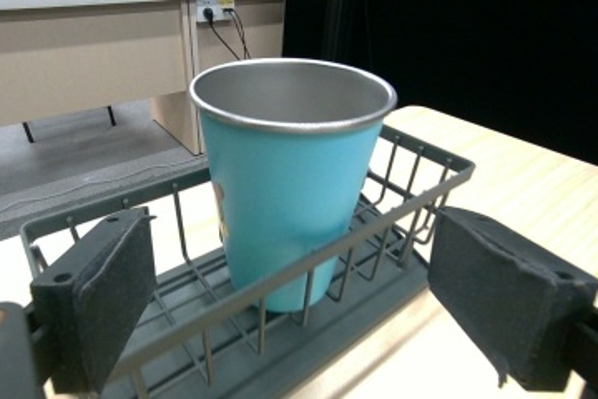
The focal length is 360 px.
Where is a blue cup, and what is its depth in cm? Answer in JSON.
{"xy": [291, 113], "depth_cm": 20.5}
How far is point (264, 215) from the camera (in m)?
0.15
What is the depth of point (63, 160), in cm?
173.4
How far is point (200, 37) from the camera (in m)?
1.53
